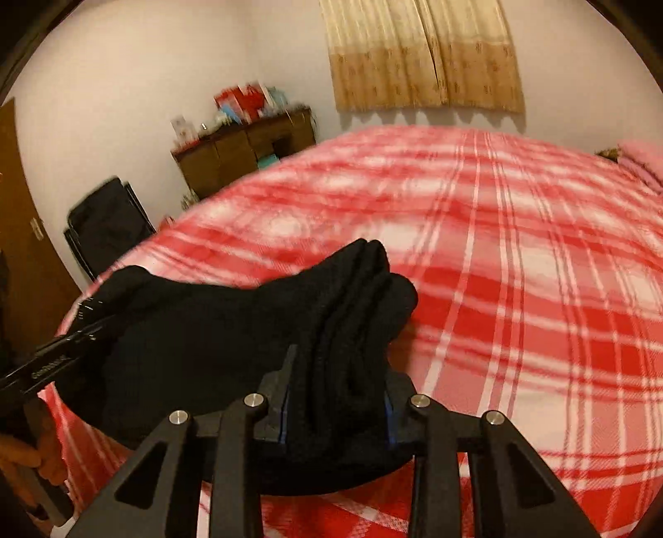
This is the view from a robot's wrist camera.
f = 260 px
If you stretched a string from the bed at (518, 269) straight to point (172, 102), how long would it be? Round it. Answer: The estimated distance from point (172, 102) to the bed at (518, 269) is 236 centimetres.
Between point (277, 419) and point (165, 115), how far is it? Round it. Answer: The distance separating point (165, 115) and point (277, 419) is roughly 228 centimetres.
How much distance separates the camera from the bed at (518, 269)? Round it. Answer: The z-distance from the camera to the bed at (518, 269) is 19 centimetres.
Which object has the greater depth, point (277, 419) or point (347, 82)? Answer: Of point (277, 419) and point (347, 82), the one farther from the camera is point (347, 82).
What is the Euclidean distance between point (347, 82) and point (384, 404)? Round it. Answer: A straight line from point (347, 82) to point (384, 404) would be 228 centimetres long.
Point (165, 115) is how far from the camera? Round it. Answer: From where the picture was taken, point (165, 115) is about 134 centimetres away.
